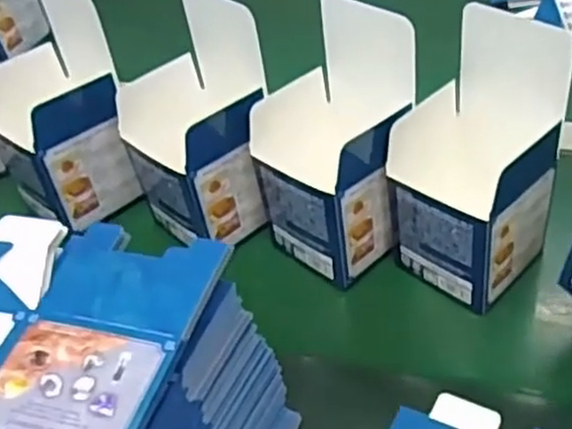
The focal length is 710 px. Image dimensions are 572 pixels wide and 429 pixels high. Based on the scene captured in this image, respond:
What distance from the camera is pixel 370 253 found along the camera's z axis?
52.5cm

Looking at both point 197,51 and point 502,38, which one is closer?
point 502,38

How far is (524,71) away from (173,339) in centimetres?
27.7

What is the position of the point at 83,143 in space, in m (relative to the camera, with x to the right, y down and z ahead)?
(-0.156, -0.056, 0.565)

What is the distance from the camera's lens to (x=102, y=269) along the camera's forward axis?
35.6 cm

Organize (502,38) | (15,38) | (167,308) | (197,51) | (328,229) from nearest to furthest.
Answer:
(167,308)
(502,38)
(328,229)
(197,51)
(15,38)

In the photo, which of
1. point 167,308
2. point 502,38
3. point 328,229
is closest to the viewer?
point 167,308

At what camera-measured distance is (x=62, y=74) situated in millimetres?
611

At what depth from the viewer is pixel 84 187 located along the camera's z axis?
0.583 m

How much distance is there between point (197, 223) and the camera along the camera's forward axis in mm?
536

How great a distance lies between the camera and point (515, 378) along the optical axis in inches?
21.54

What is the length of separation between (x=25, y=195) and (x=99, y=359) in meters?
0.325

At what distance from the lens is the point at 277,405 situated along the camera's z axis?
0.422 m

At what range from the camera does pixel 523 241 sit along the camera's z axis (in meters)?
0.486

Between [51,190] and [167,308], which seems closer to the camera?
[167,308]

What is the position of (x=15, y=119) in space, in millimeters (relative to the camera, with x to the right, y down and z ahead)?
(-217, -77, 591)

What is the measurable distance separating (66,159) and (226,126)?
0.132m

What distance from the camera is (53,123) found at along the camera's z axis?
549mm

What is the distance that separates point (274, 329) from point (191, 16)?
25.3 cm

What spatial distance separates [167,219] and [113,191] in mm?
61

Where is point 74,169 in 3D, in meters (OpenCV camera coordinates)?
(-0.163, -0.035, 0.568)

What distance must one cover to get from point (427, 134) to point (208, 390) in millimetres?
252

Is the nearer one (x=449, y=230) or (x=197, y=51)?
(x=449, y=230)
